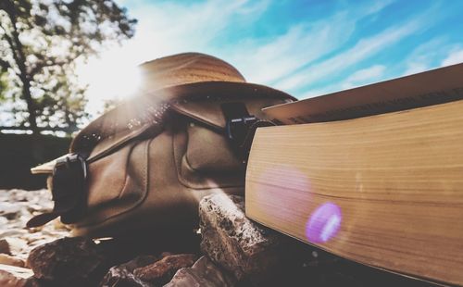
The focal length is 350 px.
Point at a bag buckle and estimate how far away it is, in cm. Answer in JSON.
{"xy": [66, 191], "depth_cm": 42.1}
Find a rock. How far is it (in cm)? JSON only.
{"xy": [237, 239], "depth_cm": 28.2}
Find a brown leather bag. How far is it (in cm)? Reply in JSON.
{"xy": [159, 149], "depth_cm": 43.4}
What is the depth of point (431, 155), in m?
0.174
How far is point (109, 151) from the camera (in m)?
0.442
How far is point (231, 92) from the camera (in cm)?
47.0
